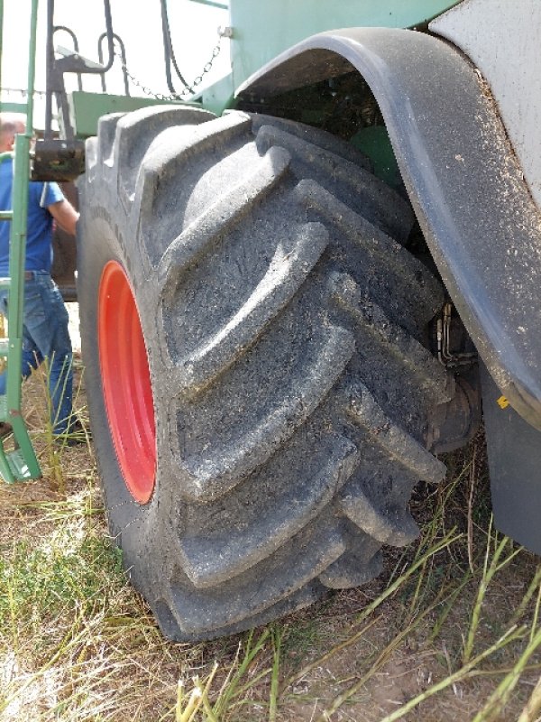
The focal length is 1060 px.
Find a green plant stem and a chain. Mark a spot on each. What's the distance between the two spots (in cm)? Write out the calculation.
Green plant stem: pixel (374, 606), depth ~ 318.1 cm
Chain: pixel (182, 92), depth ~ 479.1 cm
Offset across the image ~ 206.6 cm
Depth offset = 479.1 - 318.1 = 161.0 cm
Straight-line distance = sqrt(offset across the image**2 + depth offset**2) = sqrt(206.6**2 + 161.0**2) = 261.9 cm
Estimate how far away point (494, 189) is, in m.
2.614
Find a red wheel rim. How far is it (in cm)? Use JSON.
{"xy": [126, 382], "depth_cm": 407.9}
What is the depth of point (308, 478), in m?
2.884
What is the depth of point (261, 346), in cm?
285.0
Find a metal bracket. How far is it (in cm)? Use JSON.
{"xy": [58, 160], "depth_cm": 432.2}
